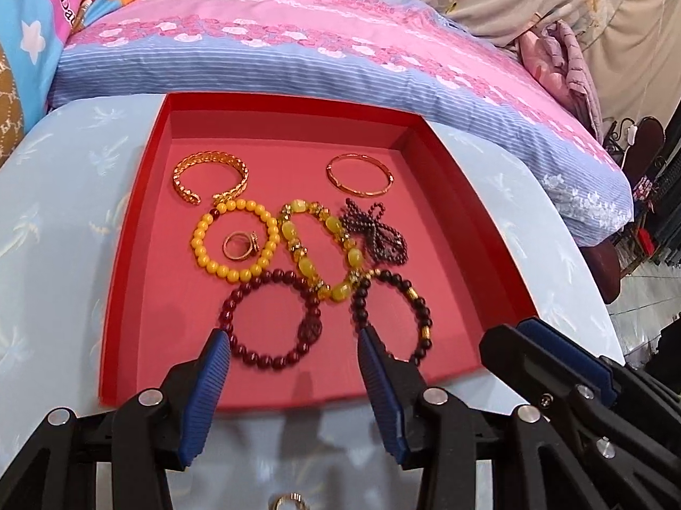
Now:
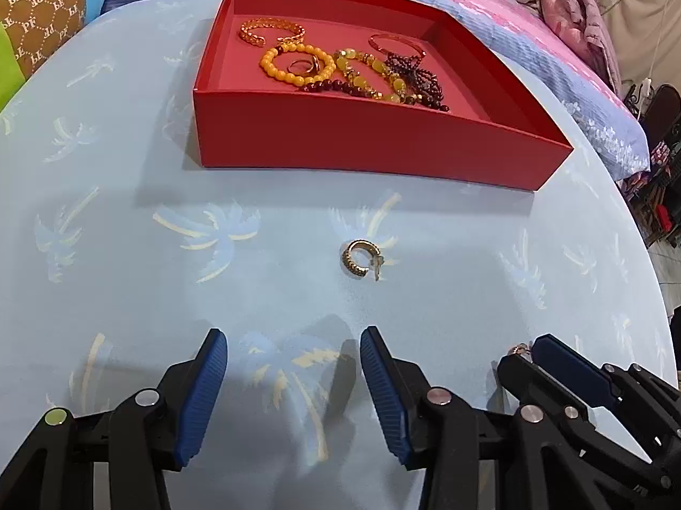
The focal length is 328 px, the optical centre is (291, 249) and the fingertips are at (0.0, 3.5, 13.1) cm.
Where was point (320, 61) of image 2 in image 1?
[262, 229]
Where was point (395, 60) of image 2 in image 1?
[352, 216]
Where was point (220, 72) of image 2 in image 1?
[146, 256]
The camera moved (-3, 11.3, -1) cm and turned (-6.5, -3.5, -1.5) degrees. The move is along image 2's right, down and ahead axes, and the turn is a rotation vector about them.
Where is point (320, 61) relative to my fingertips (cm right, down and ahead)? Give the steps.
In image 1: (262, 229)
Lens distortion: too large to triangulate
Estimated depth ~ 24.0 cm
Right of the camera ~ 2.4 cm
Down from the camera ~ -15.6 cm
Offset = (right, down, depth) - fingertips = (2.4, -15.6, 24.0) - (0.0, 3.5, 13.1) = (2.4, -19.1, 10.9) cm
Between the fingers? no
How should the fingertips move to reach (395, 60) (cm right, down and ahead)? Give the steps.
In image 1: (352, 216)
Lens distortion: too large to triangulate
Estimated depth ~ 24.4 cm
Right of the camera ~ 9.2 cm
Down from the camera ~ -16.6 cm
Offset = (right, down, depth) - fingertips = (9.2, -16.6, 24.4) - (0.0, 3.5, 13.1) = (9.2, -20.1, 11.3) cm
Between the fingers? no
